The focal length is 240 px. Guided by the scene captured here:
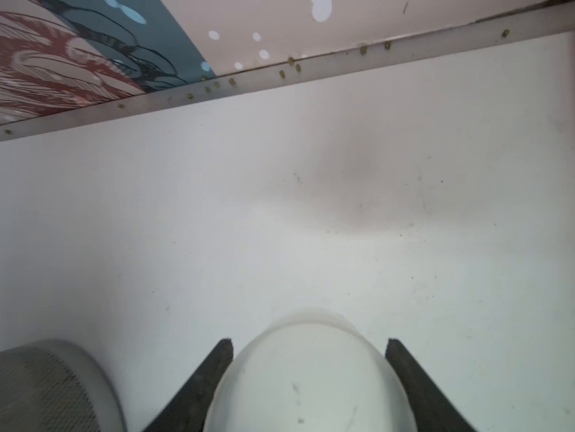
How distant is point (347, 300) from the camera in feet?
0.557

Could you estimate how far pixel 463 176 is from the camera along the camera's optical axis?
0.153 metres

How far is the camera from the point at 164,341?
215mm

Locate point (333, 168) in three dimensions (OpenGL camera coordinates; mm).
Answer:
(36, 34, -182)

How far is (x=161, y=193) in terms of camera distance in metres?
0.230

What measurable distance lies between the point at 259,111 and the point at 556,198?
0.215 meters

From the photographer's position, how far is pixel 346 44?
205mm

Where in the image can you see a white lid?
(309, 382)

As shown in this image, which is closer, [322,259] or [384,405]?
[384,405]

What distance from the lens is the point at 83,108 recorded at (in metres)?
0.301

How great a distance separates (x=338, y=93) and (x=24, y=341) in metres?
0.373

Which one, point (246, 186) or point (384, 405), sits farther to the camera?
point (246, 186)

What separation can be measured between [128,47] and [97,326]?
23.5 cm

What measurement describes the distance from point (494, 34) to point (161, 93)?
11.93 inches

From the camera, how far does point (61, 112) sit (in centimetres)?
31.2

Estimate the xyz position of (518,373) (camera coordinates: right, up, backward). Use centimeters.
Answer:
(13.9, -8.8, -13.4)

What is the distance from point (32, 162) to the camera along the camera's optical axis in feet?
0.945

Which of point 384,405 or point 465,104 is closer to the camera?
point 384,405
